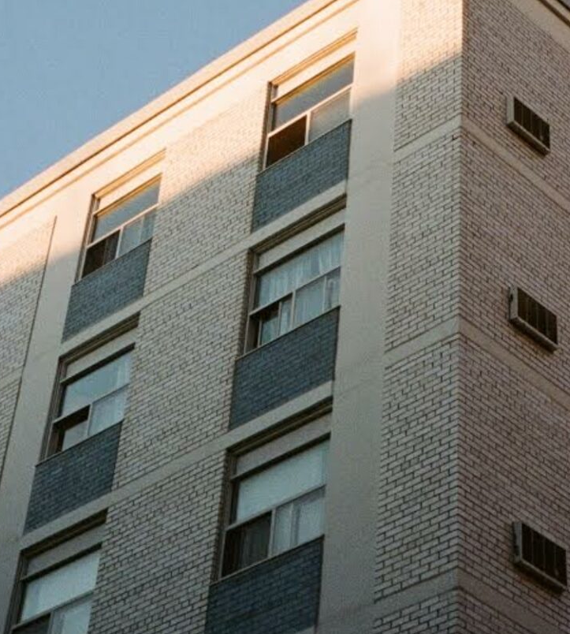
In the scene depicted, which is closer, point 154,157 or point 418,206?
point 418,206

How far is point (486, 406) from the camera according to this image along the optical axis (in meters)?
18.5

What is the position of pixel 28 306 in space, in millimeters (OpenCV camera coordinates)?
(-3964, -171, 26509)

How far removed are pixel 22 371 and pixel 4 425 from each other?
3.10ft

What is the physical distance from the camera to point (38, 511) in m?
23.1

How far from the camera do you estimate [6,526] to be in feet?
77.0

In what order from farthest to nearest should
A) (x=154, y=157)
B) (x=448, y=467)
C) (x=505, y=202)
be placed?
(x=154, y=157), (x=505, y=202), (x=448, y=467)

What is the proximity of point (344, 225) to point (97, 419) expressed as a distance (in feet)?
15.3

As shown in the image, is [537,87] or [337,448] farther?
[537,87]

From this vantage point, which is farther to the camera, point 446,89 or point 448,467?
point 446,89

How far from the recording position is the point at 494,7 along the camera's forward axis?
2314 cm

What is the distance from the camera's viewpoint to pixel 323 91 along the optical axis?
24191 mm

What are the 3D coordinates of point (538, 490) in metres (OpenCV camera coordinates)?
(2.77, 1.89, 18.52)

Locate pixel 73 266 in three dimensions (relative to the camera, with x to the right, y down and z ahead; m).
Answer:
(-3.25, -0.79, 26.29)

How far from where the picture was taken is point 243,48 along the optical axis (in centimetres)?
2584

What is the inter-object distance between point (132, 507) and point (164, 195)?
5730 mm

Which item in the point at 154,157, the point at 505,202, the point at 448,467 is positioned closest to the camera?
the point at 448,467

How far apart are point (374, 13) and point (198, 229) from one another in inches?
157

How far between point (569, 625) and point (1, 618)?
26.4ft

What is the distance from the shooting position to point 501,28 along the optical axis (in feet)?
75.3

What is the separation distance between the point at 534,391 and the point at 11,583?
7675mm

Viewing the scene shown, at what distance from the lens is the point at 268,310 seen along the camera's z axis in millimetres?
22072

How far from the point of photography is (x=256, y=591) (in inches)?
746
